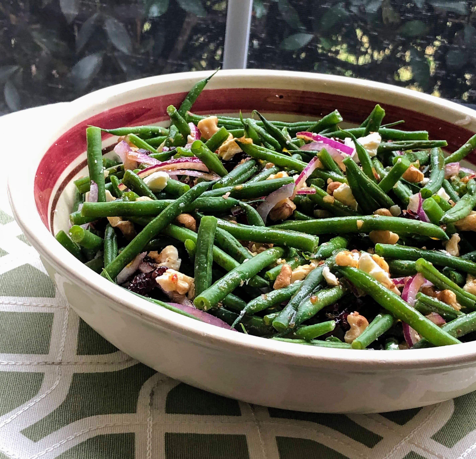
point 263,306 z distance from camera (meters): 0.314
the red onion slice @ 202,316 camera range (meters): 0.316
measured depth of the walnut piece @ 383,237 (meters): 0.356
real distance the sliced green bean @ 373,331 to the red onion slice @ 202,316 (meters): 0.073
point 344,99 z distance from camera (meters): 0.473
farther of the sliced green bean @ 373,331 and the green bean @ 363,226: green bean
